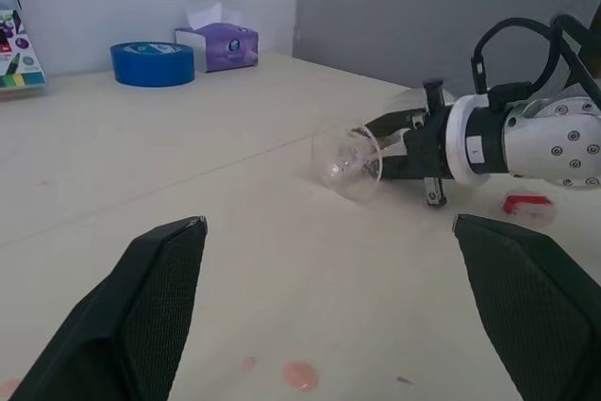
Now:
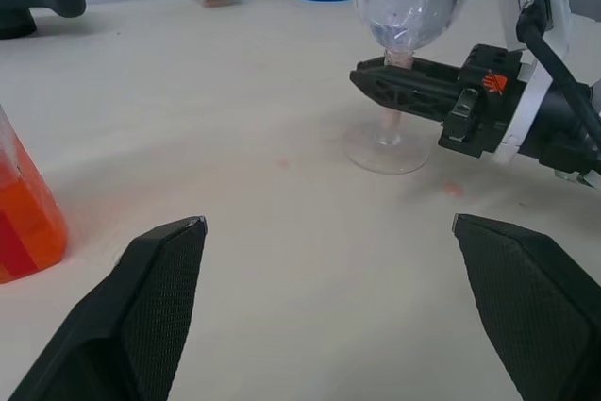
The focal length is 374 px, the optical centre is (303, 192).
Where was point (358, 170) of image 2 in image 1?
hidden
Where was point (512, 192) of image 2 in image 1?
[392, 350]
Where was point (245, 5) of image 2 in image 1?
[49, 96]
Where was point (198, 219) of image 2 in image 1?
on the gripper
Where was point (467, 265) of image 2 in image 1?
on the gripper
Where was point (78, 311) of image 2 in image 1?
on the gripper
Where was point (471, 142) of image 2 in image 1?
moved
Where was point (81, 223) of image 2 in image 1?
out of view
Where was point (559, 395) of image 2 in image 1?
on the gripper
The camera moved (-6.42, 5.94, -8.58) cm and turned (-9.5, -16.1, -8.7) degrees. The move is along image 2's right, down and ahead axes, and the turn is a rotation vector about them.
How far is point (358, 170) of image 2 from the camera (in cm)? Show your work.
Same point in image 1: hidden, so can't triangulate
Estimated depth ≈ 27.8 cm
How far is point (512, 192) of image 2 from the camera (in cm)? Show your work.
Same point in image 1: (392, 350)
Lens distortion: small
Corrected for the turn = (392, 350) rotated by (9.5, 16.1, 8.7) degrees = (482, 313)
Disparity in y = 313 − 192 = 121 px
Pixels from centre = 313 − 192 = 121 px
Depth = (focal length × move down − pixels from centre × move ahead) / disparity = (374 × 5.94 − 121 × (-8.58)) / 121 = (2221.56 − (-1038.18)) / 121 = 3259.74 / 121 = 26.9 cm
